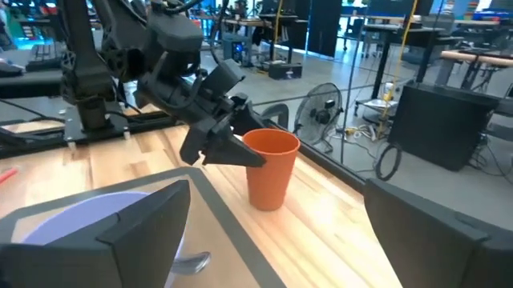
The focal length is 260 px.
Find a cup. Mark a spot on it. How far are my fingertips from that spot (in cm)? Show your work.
Where the fingertips would meet: pixel (279, 190), depth ≈ 10.9 cm
Cup: pixel (275, 143), depth ≈ 40.9 cm
Forward = object depth - fingertip depth = 40.9 - 10.9 = 30.0 cm
Right of the fingertips ≈ 2.2 cm
Down from the fingertips ≈ -2.3 cm
Straight-line distance = √(forward² + right² + down²) = √(30.0² + 2.2² + (-2.3)²) = 30.2 cm
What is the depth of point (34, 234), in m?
0.249
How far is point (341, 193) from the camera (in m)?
0.444
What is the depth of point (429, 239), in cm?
7.2
